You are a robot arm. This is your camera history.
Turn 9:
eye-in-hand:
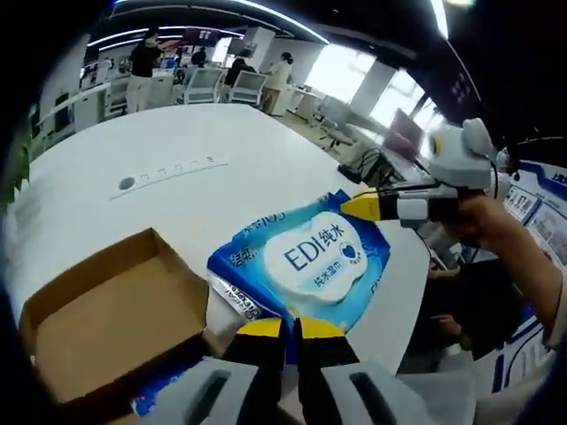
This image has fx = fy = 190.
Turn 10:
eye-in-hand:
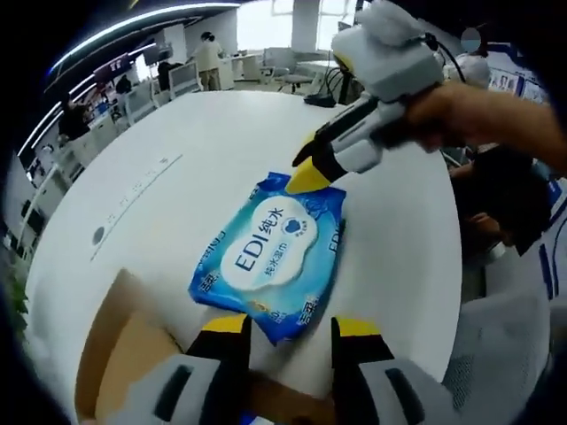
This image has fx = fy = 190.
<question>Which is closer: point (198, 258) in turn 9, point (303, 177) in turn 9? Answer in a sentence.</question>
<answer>It looks like point (198, 258) in turn 9 is nearer.</answer>
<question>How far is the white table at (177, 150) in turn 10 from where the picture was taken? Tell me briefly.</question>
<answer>0.332 m, roughly.</answer>
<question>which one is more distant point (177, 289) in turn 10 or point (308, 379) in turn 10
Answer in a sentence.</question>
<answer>My answer is point (177, 289) in turn 10.</answer>
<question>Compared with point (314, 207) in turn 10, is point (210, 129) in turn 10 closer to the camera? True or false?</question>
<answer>False</answer>
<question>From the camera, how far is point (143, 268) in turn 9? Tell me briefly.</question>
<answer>About 0.175 m.</answer>
